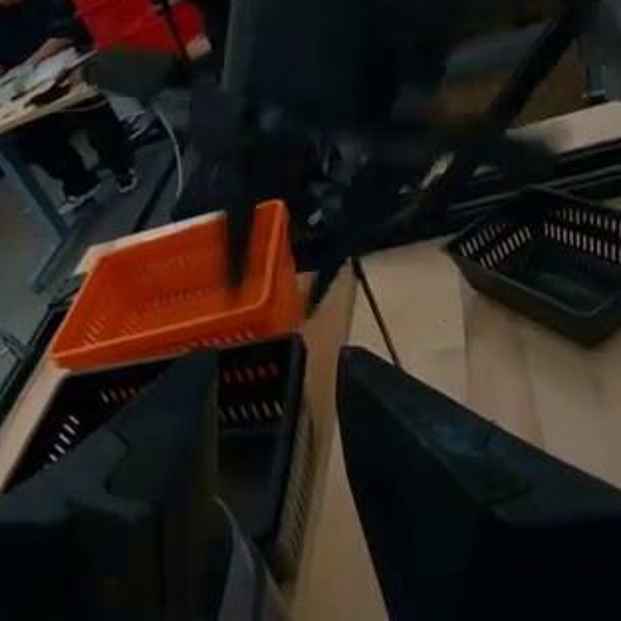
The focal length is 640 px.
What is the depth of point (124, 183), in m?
3.570
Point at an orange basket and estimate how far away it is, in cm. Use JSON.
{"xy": [159, 306], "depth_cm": 48.8}
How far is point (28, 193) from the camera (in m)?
3.211
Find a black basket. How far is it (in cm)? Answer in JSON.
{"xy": [562, 254], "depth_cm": 59.4}
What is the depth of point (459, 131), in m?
0.248
